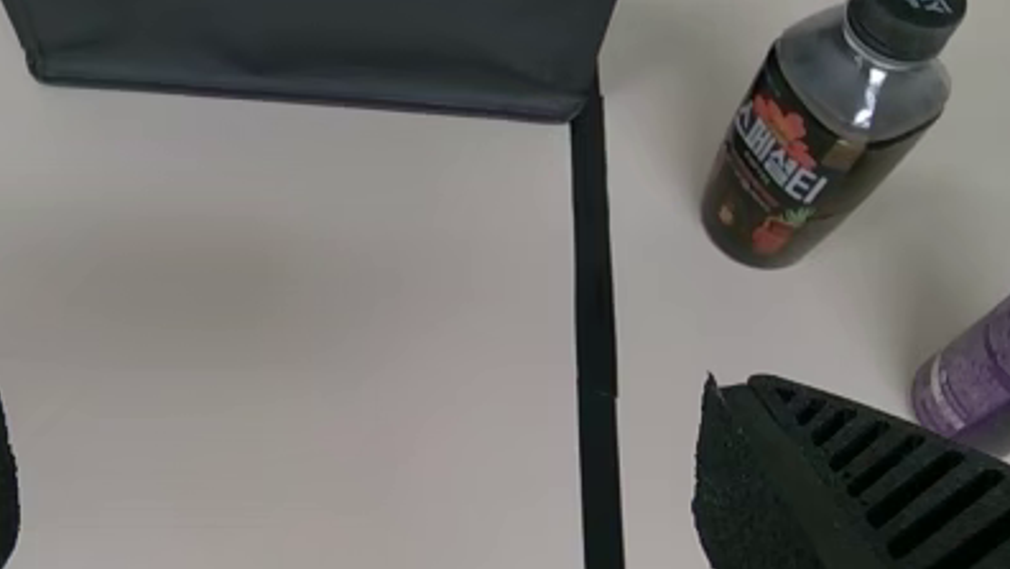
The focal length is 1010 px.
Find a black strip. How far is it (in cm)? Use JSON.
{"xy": [592, 243], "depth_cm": 51.1}
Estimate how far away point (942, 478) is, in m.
0.09
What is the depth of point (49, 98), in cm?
52.5
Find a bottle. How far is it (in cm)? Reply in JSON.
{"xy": [853, 82], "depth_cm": 40.1}
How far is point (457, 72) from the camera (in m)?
0.52
